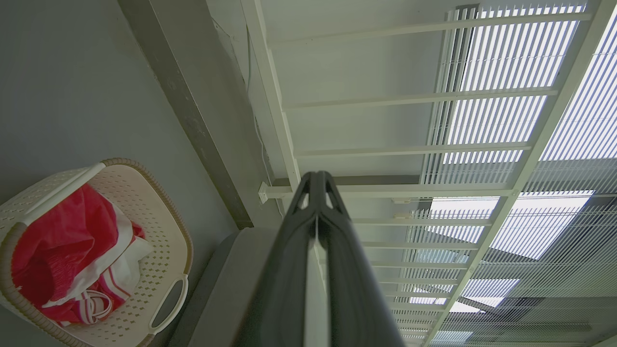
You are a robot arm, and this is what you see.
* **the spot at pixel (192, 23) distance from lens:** 623 mm
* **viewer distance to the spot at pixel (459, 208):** 1081 mm
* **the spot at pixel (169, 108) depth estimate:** 629 mm
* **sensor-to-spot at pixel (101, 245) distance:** 373 mm
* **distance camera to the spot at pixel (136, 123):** 529 mm
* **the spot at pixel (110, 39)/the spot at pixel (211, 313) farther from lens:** The spot at pixel (211, 313)
